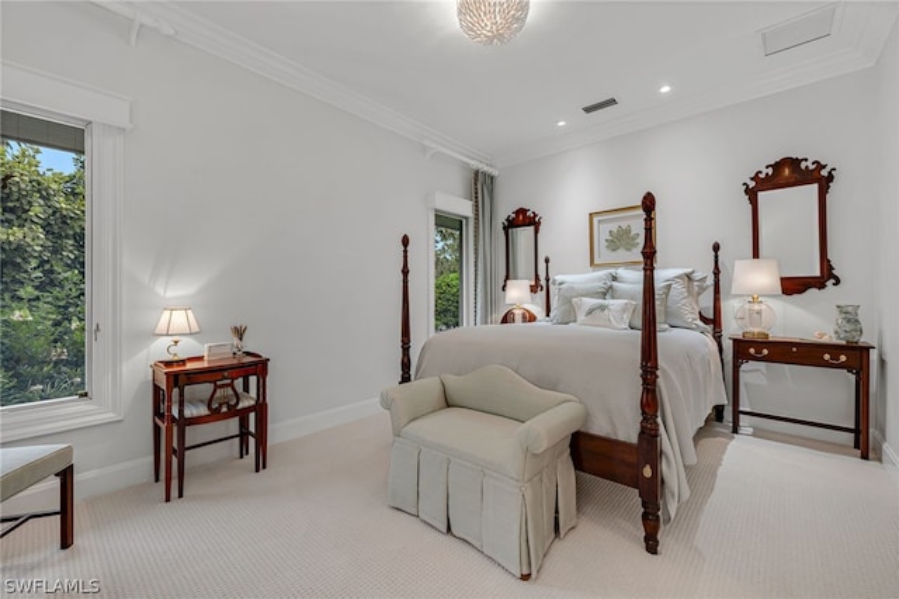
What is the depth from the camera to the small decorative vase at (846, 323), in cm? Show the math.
Edge pixels: (848, 304), (848, 342)
Physical size across the line of sight ≈ 27.2 cm
Apparent size = 342 − 304 = 38 px
Focal length ≈ 400 px
Depth = focal length × physical size ÷ apparent size = 400 × 27.2 ÷ 38 = 286.3 cm
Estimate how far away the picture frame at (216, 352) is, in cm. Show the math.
Edge pixels: (204, 352), (232, 349)
Physical size across the line of sight ≈ 19.1 cm
Apparent size = √((232 − 204)² + (352 − 349)²) = 28 px
Depth = focal length × physical size ÷ apparent size = 400 × 19.1 ÷ 28 = 272.9 cm
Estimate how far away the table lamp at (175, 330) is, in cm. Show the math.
Edge pixels: (177, 306), (177, 358)
Physical size across the line of sight ≈ 31.5 cm
Apparent size = 358 − 306 = 52 px
Depth = focal length × physical size ÷ apparent size = 400 × 31.5 ÷ 52 = 242.3 cm
